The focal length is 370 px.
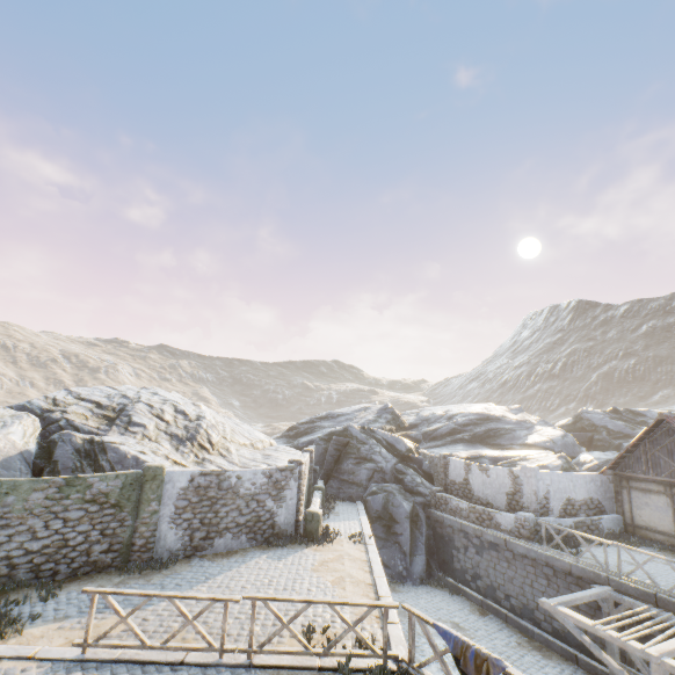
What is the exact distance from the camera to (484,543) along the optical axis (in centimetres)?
1868

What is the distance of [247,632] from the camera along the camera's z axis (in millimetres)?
9149

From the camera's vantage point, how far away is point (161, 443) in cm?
1989

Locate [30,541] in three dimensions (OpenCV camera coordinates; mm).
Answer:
(-9108, 6099, 11332)

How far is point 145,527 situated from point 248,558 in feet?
12.4

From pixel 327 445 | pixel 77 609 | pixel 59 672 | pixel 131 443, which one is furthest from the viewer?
pixel 327 445

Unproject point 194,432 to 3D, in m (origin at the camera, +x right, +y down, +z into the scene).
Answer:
(-8.27, 5.57, 21.79)

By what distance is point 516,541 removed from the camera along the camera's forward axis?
672 inches

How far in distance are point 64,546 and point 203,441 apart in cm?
993

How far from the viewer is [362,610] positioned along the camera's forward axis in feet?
34.0

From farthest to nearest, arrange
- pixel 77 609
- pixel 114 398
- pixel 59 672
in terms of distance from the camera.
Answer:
pixel 114 398 > pixel 77 609 > pixel 59 672

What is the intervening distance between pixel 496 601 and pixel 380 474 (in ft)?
28.9

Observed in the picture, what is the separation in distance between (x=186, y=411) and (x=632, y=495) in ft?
82.8

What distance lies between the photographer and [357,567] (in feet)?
43.7

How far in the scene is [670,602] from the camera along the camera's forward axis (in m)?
11.7

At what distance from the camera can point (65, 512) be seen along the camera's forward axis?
39.0 feet

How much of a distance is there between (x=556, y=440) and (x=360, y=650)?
93.8 feet

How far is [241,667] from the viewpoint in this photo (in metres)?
7.90

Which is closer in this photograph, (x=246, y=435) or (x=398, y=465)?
(x=398, y=465)

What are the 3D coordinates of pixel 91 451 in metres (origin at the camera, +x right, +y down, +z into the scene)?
(-9.87, 4.64, 15.17)

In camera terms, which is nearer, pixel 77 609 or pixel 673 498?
pixel 77 609

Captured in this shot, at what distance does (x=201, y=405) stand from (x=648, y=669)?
2524 centimetres

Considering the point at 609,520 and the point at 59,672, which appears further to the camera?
the point at 609,520
